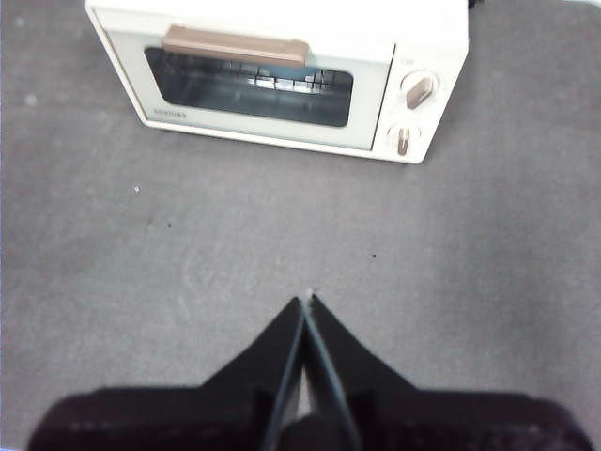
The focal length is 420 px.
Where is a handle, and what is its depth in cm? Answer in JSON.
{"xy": [182, 39], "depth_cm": 38.9}
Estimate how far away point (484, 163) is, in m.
0.561
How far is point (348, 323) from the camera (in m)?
0.460
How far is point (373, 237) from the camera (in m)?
0.507
